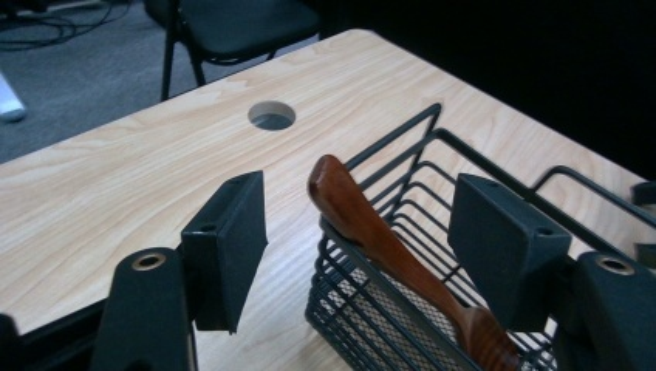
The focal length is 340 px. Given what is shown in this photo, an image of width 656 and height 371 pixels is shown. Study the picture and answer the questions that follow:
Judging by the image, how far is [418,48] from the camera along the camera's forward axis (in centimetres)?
130.4

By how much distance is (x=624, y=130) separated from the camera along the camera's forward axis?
38.11 inches

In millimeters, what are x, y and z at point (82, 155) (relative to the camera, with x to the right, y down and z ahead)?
(-210, -26, 287)

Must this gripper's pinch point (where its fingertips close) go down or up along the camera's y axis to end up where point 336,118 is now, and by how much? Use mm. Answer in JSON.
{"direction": "up", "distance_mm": 80}

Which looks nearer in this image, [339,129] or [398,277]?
[398,277]

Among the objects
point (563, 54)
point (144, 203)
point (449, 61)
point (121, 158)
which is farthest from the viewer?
point (449, 61)

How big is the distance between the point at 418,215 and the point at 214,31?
0.693m

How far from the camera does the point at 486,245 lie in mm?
87

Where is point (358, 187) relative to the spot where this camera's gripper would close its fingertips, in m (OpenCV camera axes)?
(0.000, -0.006, -0.001)

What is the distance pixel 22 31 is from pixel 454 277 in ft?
6.322

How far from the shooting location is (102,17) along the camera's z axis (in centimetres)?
156.3

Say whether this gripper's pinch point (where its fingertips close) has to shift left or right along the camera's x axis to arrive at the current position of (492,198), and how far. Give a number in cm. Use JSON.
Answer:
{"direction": "right", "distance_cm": 3.3}

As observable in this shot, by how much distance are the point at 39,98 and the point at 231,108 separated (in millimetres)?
1237

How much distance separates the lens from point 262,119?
0.349 metres

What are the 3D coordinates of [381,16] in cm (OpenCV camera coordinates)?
(22.3, -68.7, 135.2)

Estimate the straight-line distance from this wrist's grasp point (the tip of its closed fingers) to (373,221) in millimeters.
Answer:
9

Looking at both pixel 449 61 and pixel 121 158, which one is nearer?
pixel 121 158

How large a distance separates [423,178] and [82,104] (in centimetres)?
130.6

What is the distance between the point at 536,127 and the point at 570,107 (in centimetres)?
82.6

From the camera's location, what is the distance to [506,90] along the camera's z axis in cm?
114.8

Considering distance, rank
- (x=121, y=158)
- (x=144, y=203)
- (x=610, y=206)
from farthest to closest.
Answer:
(x=610, y=206) → (x=121, y=158) → (x=144, y=203)

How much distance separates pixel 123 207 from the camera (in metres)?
0.259

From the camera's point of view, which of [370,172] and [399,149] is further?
[399,149]

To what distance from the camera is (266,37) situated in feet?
2.596

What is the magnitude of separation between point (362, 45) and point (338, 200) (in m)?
0.433

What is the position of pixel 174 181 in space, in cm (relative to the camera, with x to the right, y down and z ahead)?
(-12.9, -0.3, 28.2)

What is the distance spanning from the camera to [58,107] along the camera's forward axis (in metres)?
1.146
